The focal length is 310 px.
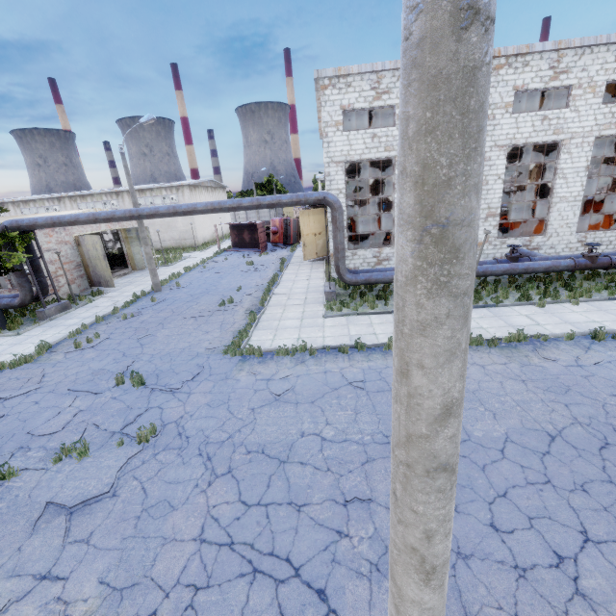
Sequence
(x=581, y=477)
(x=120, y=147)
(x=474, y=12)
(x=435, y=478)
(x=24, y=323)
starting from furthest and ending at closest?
(x=120, y=147), (x=24, y=323), (x=581, y=477), (x=435, y=478), (x=474, y=12)

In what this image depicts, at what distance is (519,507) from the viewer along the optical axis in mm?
5156

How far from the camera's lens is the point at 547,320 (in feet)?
38.3

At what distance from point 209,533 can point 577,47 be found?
24678mm

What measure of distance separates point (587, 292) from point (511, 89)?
1112 centimetres

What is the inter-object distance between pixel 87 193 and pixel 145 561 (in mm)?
46703

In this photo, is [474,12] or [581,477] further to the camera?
[581,477]

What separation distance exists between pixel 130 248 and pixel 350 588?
30.7 metres

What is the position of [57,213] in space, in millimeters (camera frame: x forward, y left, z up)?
(23344, 19003, 7185)

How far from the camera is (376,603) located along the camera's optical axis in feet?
13.5

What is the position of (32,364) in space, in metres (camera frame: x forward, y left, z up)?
(11.95, 10.70, -2.19)

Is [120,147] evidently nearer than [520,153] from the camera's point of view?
Yes

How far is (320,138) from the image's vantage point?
109 feet

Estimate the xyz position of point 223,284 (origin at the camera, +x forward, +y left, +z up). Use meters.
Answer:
(21.34, 5.84, 1.63)

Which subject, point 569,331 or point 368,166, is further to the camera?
point 368,166

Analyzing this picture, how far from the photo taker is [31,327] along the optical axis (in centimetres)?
1580

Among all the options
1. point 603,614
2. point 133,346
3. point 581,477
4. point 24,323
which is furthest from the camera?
point 24,323

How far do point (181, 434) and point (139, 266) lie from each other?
2557 cm

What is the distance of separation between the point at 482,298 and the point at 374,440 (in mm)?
10355

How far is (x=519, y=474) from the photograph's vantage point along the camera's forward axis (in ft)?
18.8

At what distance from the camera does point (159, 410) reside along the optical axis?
335 inches

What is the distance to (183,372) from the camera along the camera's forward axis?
10242mm

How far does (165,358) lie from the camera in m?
11.5
